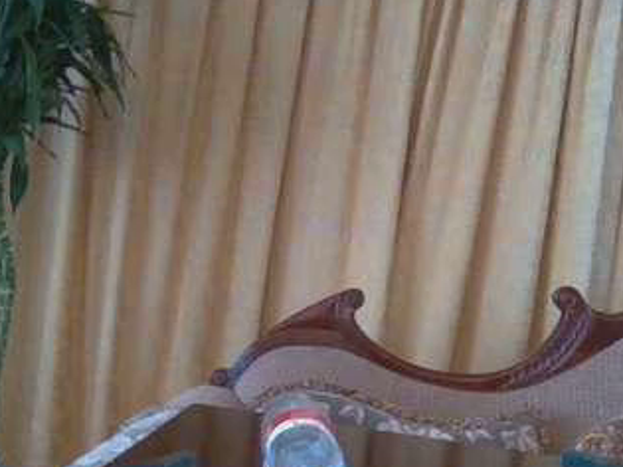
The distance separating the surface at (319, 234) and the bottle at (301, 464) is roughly 7 feet.
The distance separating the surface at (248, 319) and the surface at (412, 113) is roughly 3 feet.
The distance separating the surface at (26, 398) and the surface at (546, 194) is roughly 6 feet.
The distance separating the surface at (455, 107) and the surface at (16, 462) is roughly 6 feet.
